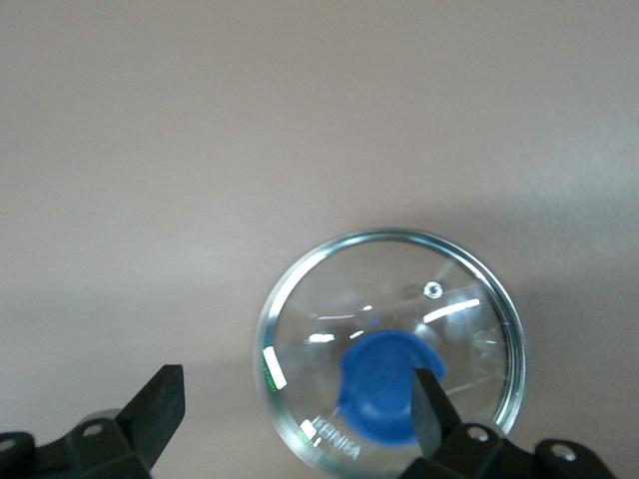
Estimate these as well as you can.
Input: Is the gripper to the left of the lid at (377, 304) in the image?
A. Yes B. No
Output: A.
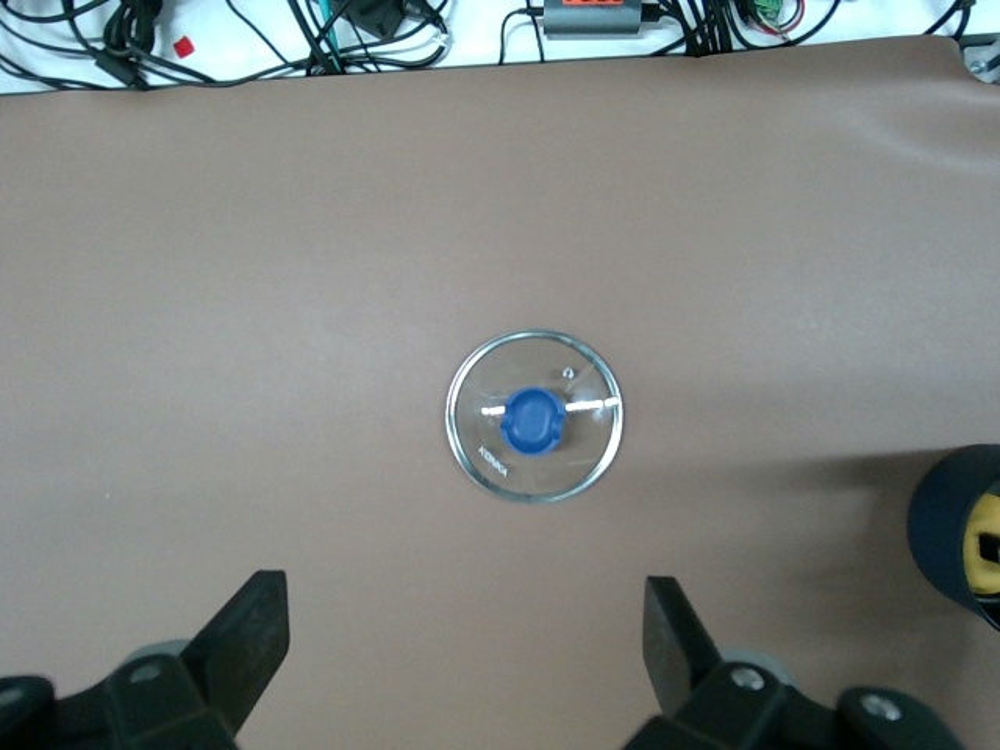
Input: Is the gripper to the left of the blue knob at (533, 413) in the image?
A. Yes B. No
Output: A.
